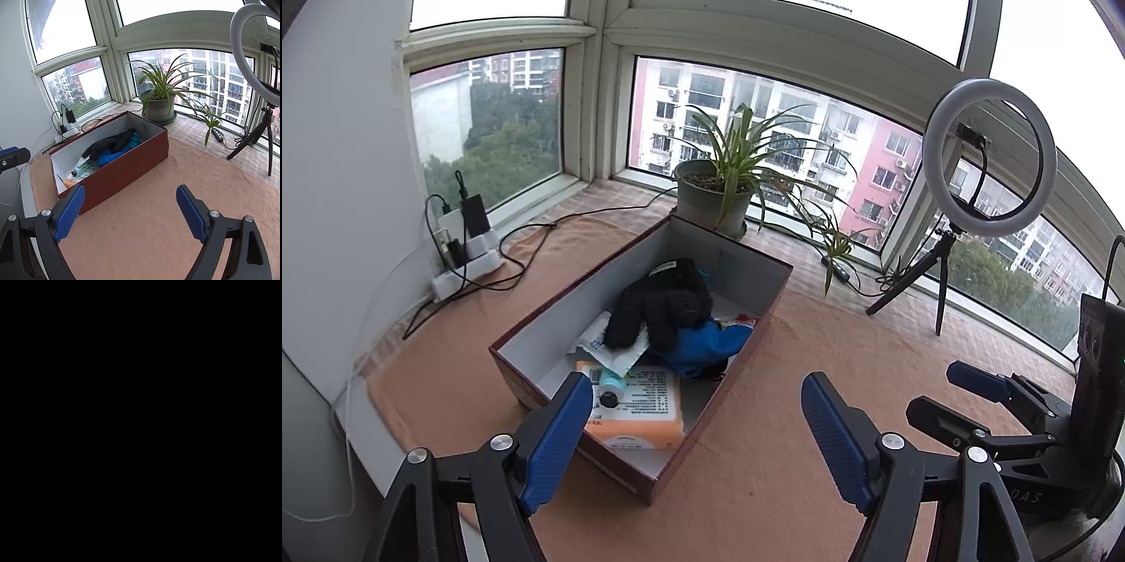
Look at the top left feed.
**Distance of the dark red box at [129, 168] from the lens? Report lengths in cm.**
31.2 cm

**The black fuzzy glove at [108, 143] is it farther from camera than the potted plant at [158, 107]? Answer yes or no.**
no

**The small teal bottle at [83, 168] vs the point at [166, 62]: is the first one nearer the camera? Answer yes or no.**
yes

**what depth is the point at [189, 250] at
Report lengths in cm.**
18.5 cm

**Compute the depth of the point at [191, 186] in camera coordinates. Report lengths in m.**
0.307 m

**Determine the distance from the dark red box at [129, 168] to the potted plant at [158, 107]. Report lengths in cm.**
28.2 cm

